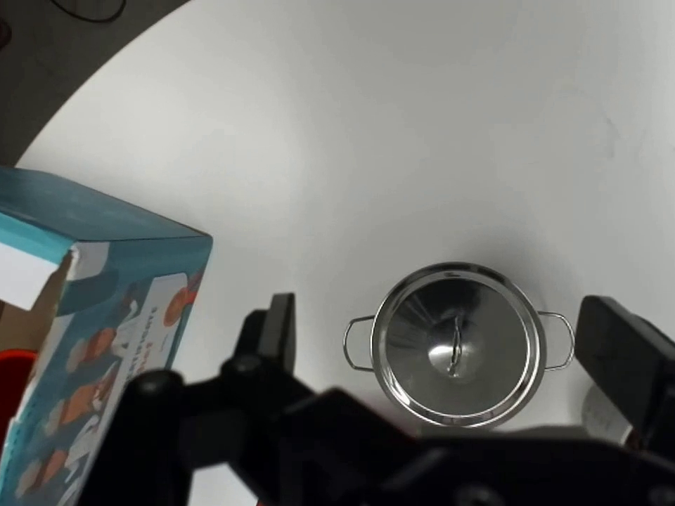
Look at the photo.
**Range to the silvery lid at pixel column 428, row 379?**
31.7 cm

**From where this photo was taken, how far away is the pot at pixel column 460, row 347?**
31.2 cm

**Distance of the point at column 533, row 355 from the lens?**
29.5 cm

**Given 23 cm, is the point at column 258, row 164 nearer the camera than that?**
No

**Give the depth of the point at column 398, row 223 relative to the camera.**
37.1 cm

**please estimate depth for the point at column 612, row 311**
14.5 cm

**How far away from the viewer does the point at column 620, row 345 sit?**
13.9 cm

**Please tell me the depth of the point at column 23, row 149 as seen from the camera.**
124.3 cm

